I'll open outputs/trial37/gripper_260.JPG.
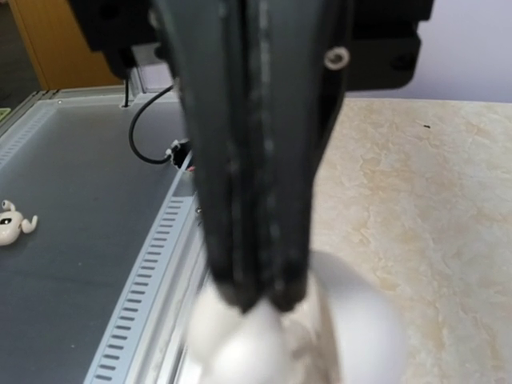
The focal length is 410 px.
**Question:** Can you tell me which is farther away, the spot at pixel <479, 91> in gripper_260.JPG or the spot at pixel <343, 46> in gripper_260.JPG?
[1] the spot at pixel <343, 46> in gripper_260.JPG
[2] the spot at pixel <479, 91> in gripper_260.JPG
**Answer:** 2

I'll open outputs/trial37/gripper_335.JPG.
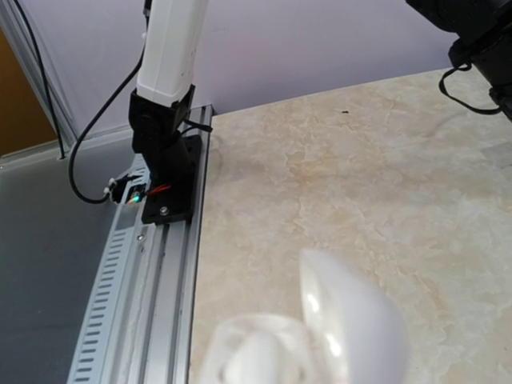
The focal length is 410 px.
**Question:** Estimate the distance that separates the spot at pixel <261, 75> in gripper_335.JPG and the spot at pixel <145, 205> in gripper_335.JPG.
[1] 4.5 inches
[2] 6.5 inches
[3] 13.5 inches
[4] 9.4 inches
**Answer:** 3

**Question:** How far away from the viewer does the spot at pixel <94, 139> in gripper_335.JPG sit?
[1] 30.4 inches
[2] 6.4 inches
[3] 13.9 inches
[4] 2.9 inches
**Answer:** 1

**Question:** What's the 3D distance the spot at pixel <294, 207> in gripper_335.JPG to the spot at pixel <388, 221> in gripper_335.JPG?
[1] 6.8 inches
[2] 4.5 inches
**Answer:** 2

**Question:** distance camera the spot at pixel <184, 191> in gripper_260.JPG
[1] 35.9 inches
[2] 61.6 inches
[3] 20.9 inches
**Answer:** 3

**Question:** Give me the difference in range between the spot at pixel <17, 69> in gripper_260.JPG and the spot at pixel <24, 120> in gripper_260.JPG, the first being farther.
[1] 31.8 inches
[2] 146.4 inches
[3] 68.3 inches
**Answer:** 3

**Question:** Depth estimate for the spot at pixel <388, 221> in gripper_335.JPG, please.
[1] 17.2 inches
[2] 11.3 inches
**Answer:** 1

